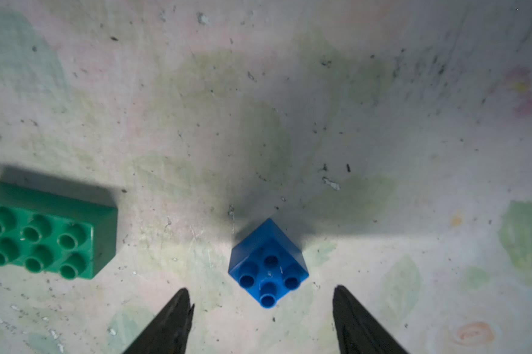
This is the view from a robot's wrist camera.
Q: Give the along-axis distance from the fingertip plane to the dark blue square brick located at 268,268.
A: 1.4 centimetres
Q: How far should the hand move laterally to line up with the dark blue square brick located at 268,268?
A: Right by 0.5 centimetres
